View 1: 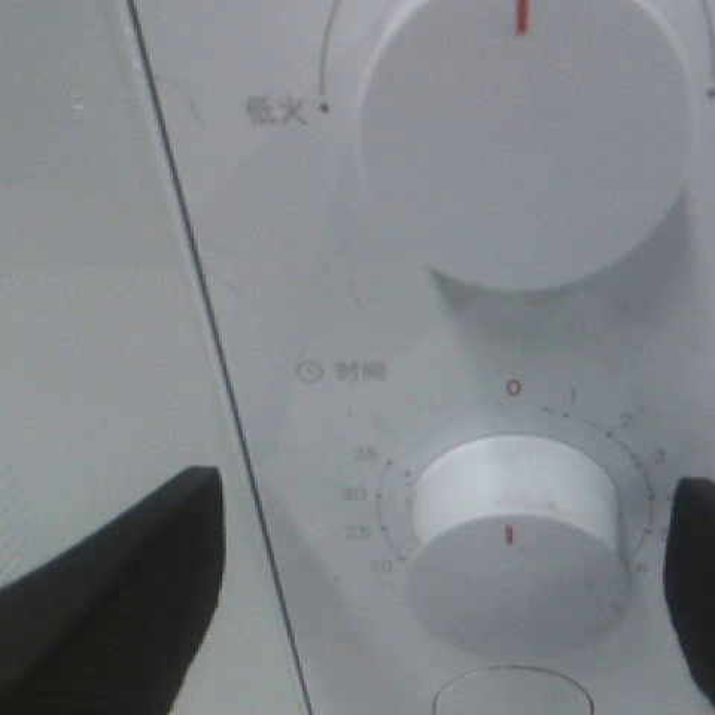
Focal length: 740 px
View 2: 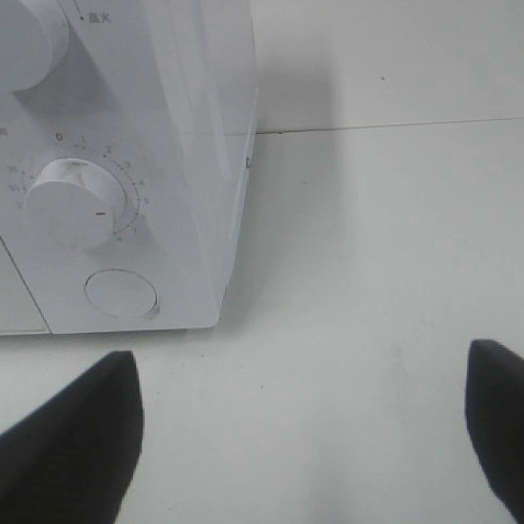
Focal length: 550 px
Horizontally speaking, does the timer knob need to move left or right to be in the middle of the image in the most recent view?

Right.

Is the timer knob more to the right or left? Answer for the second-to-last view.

Right.

